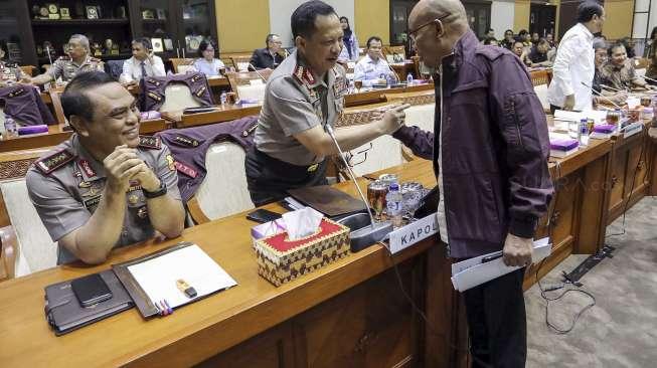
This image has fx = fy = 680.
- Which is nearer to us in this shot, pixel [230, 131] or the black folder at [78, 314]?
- The black folder at [78, 314]
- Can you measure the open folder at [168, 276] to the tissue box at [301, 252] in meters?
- 0.36 metres
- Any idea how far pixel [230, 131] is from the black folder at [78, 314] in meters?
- 1.41 metres
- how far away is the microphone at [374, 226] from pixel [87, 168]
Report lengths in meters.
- 0.88 metres
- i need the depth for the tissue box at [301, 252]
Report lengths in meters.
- 1.77 metres
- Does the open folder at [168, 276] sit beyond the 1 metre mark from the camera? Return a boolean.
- True
